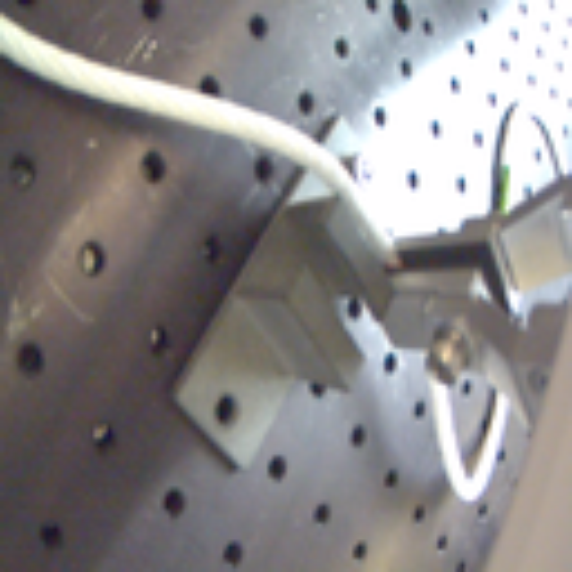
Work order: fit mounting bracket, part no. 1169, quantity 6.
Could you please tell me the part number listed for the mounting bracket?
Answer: 1169
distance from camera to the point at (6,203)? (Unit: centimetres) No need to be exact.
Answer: 10 cm
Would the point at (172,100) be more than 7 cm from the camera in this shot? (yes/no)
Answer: Yes
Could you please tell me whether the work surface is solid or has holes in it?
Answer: It has holes.
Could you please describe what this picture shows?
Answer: A thick white cable runs across a dark metal surface full of round holes to a grey metal bracket, with a thin white loop and a thin dark wire nearby.
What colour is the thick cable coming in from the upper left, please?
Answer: White
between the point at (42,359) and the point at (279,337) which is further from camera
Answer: The point at (279,337)
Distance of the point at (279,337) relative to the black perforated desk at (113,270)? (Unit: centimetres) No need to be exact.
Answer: 5 cm
